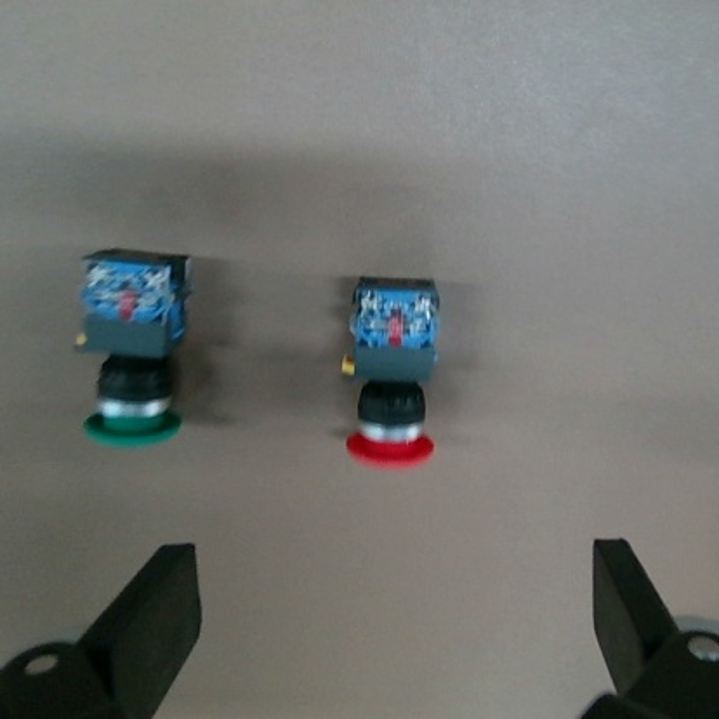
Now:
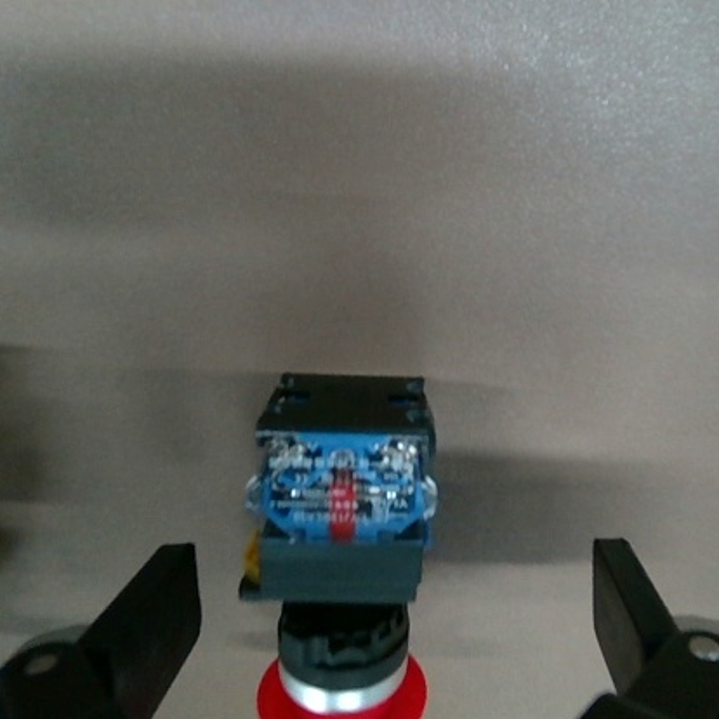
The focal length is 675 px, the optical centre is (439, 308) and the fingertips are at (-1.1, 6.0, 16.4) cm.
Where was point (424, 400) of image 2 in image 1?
[434, 286]
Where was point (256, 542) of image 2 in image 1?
[352, 352]
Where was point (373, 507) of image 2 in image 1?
[410, 330]
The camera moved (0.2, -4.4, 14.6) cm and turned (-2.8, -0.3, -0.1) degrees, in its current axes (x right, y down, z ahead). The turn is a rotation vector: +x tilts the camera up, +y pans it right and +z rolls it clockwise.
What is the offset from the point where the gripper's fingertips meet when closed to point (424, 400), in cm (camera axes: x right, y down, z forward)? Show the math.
Match in image 1: (434, 286)
Lens distortion: small
Without the rotation = (434, 286) rotated by (2.8, 0.3, 0.1) degrees = (438, 253)
Parallax in y = 253 - 400 = -147 px
Pixels from centre = 253 - 308 = -55 px
Depth = (focal length · move down - pixels from centre · move ahead) / parallax = (675 · (-4.4) - (-55) · 14.6) / (-147) = (-2970 - (-803)) / (-147) = -2167 / (-147) = 14.7 cm
Right of the camera = (x - centre x) · depth / focal length = (424 - 439) · 14.7 / 675 = -0.3 cm
Down from the camera = (y - centre y) · depth / focal length = (400 - 308) · 14.7 / 675 = 2.0 cm
From the fingertips = (right, down, depth) - fingertips = (-0.3, 2.0, 14.7) - (-1.1, 6.0, 16.4) = (0.8, -4.0, -1.7) cm
Would closing now pinch that exact spot? no
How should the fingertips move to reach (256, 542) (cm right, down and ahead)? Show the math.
Match in image 1: (352, 352)
Lens distortion: small
Without the rotation = (352, 352) rotated by (2.8, 0.3, 0.1) degrees = (356, 319)
Parallax in y = 319 - 542 = -223 px
Pixels from centre = 319 - 308 = 11 px
Depth = (focal length · move down - pixels from centre · move ahead) / parallax = (675 · (-4.4) - 11 · 14.6) / (-223) = (-2970 - 160.6) / (-223) = -3130.6 / (-223) = 14.0 cm
Right of the camera = (x - centre x) · depth / focal length = (256 - 439) · 14.0 / 675 = -3.8 cm
Down from the camera = (y - centre y) · depth / focal length = (542 - 308) · 14.0 / 675 = 4.9 cm
From the fingertips = (right, down, depth) - fingertips = (-3.8, 4.9, 14.0) - (-1.1, 6.0, 16.4) = (-2.7, -1.1, -2.4) cm
Would closing now pinch that exact spot? maybe
